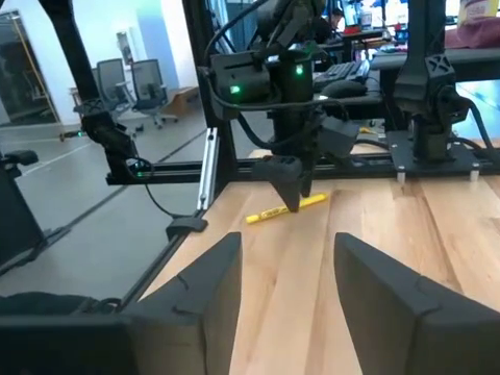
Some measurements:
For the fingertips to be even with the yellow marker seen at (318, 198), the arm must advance 39 centimeters.
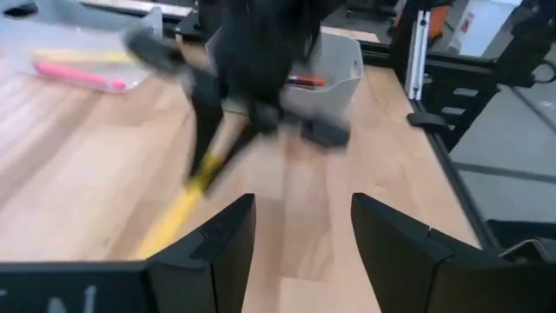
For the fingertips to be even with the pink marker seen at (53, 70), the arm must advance 30 centimeters.
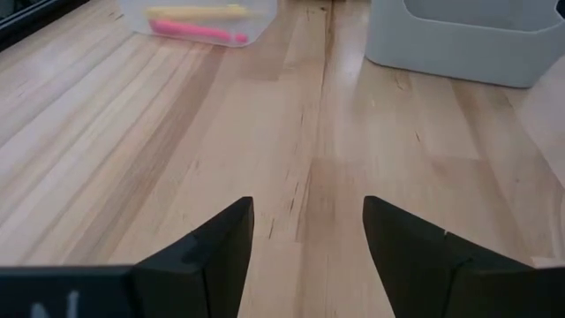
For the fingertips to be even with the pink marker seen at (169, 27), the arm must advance 29 centimeters.
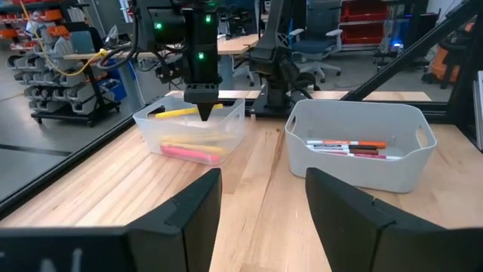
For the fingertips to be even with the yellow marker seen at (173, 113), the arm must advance 41 centimeters.
